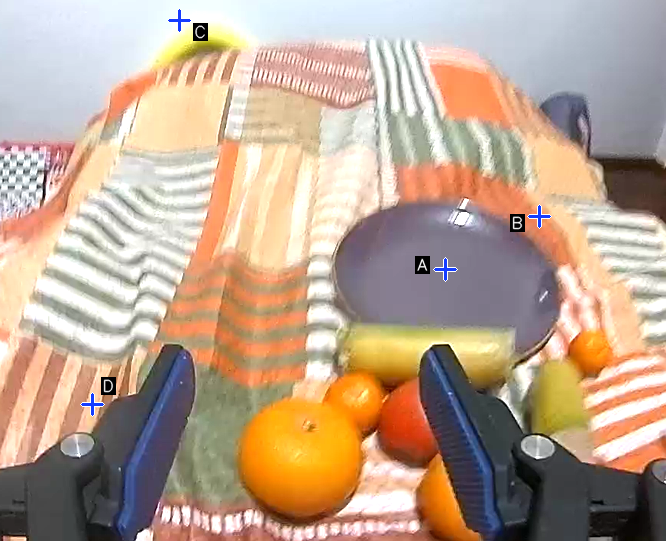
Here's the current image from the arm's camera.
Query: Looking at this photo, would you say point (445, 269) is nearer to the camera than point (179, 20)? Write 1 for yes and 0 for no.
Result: 1
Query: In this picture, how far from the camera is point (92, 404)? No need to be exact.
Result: 0.28 m
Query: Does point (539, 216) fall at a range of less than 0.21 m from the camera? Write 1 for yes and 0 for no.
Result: 0
